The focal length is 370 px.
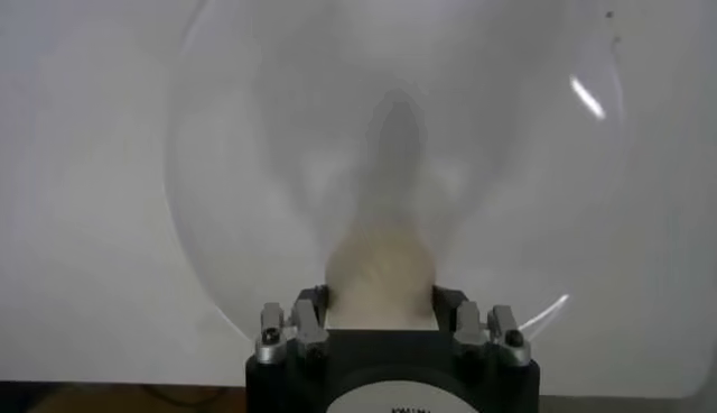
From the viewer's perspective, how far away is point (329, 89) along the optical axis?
0.247 meters

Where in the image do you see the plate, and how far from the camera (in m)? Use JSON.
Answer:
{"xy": [281, 135], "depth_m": 0.248}

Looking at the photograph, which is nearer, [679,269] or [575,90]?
[575,90]

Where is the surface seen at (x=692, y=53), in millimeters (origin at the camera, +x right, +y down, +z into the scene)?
(236, -112, 264)

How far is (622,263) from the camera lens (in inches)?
11.14

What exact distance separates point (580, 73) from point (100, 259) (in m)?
0.356

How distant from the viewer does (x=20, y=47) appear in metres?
0.236

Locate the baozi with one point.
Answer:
(380, 275)

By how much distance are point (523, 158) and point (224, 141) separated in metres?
0.206

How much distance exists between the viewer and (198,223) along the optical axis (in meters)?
0.251

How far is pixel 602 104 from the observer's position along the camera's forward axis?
0.255 metres

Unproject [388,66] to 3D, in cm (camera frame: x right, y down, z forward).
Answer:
(1.7, -9.6, 24.8)

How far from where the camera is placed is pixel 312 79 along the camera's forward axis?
244 millimetres

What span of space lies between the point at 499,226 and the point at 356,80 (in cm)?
14.4

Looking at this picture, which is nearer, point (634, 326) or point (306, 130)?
point (306, 130)

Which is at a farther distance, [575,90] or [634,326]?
[634,326]

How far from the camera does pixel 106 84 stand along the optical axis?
0.795ft

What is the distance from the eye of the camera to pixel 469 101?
256 mm

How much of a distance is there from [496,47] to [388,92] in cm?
7.9
